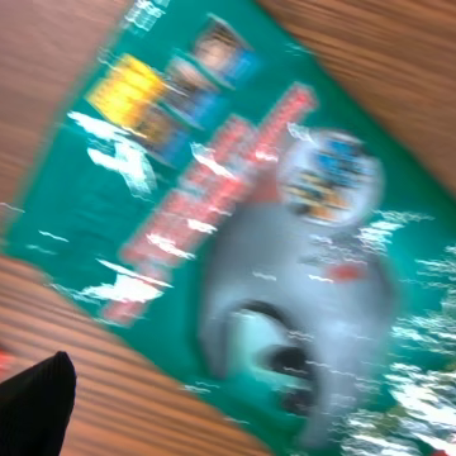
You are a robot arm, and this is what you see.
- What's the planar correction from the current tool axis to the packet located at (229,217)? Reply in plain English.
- The alignment correction needed for the packet located at (229,217) in the gripper's frame is 0.017 m to the left and 0.006 m up.
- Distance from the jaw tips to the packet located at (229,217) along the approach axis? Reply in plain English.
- The fingertips would draw even with the packet located at (229,217) after a forward move of 0.079 m.
